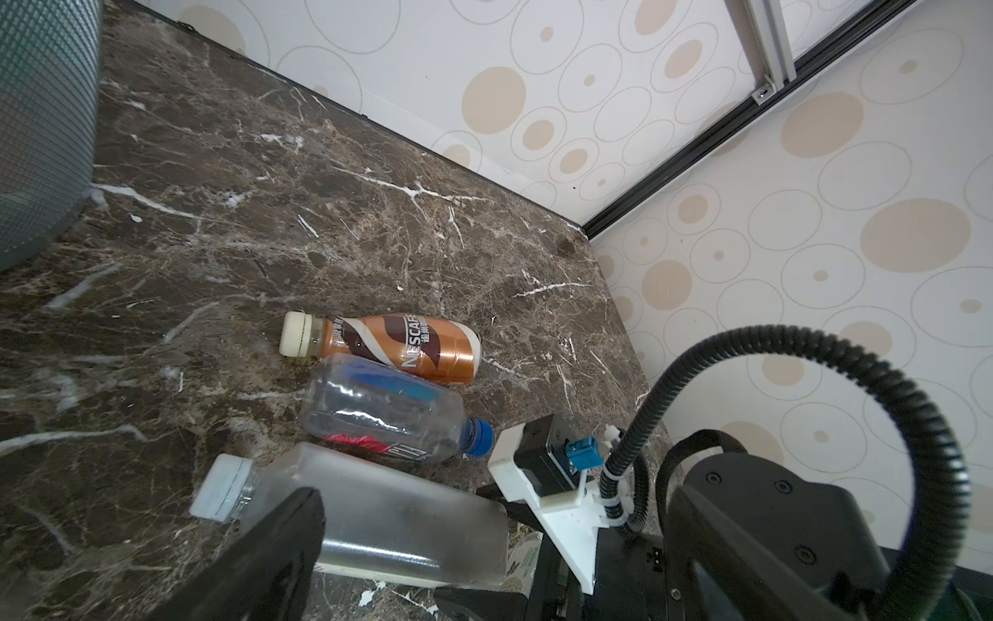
Would the fingertips move past the brown bottle near (432, 348) with the gripper advancing 14 cm? Write 1 for yes and 0 for no.
0
If I jog the gripper right, will it be heading away from the brown bottle near (432, 348)? Write 1 for yes and 0 for no.
1
Should the robot move its gripper left or right to line up with the blue-capped bottle near (374, 408)?
left
